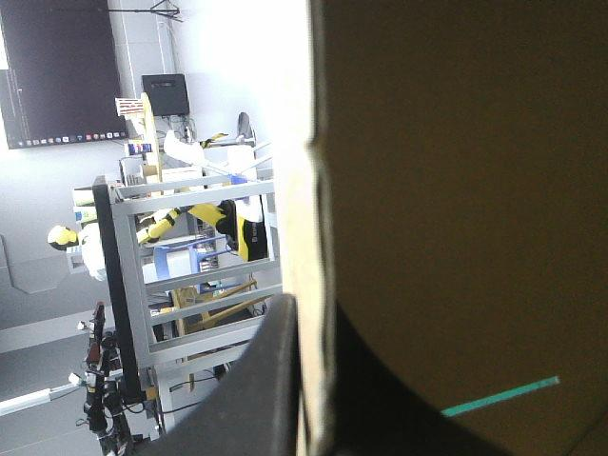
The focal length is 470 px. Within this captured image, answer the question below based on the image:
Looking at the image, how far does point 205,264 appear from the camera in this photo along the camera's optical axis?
14.034 feet

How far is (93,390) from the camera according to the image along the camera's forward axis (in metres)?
2.11

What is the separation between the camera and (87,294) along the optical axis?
17.015 feet

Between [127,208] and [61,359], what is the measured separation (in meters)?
3.57

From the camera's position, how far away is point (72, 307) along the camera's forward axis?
16.924 ft

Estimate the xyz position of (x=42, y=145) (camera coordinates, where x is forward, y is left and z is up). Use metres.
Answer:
(4.750, 2.650, 0.843)

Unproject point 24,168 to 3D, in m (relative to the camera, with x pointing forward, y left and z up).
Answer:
(4.716, 2.806, 0.596)

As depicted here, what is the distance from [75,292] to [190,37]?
299.0 centimetres

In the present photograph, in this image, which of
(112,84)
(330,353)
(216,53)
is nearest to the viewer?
(330,353)

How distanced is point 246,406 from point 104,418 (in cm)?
239.4

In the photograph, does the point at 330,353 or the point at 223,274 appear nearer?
the point at 330,353

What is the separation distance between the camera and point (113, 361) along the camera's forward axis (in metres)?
2.20

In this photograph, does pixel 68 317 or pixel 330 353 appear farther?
pixel 68 317

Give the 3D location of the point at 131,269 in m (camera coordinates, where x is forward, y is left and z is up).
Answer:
(1.808, 0.657, -0.159)

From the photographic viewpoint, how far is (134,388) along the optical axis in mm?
1917

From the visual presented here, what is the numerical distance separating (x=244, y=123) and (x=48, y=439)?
2.84 m

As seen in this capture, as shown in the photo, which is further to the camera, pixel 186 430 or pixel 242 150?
pixel 242 150

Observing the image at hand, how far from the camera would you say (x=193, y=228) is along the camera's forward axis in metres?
4.88

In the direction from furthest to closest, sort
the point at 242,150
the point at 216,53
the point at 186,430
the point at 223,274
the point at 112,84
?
the point at 112,84
the point at 216,53
the point at 223,274
the point at 242,150
the point at 186,430

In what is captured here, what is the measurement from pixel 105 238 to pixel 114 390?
2.536ft

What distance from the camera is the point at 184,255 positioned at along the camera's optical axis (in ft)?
14.42

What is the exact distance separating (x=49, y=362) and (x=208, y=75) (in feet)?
10.41

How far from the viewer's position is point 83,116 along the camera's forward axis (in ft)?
15.86
